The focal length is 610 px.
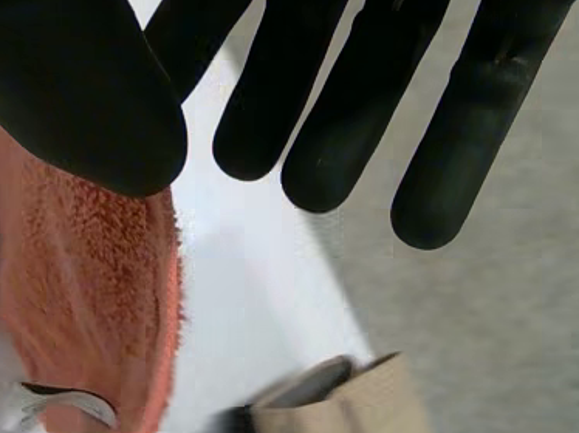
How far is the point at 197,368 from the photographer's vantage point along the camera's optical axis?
0.478 m

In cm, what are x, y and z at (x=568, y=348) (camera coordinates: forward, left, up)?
(69.6, -30.8, -14.7)

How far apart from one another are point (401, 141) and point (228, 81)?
0.221 meters

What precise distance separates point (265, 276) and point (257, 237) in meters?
0.046

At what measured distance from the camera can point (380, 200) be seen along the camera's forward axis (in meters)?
0.747

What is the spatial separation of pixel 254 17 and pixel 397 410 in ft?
1.694

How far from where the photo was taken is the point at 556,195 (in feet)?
2.202

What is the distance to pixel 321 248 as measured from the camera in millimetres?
784

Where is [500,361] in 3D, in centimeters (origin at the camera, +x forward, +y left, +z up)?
(72.7, -24.4, -16.9)

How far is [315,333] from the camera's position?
26.52 inches

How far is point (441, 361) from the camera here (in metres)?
0.754

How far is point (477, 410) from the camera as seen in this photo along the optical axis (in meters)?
0.749

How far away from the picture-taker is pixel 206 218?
0.581 metres

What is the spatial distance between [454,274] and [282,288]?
214mm

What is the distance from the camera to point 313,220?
0.784 meters

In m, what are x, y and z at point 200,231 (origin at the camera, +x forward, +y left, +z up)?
(0.561, 0.083, -0.014)

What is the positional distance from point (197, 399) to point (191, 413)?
0.046ft

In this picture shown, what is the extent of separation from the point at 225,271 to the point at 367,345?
29.1 cm
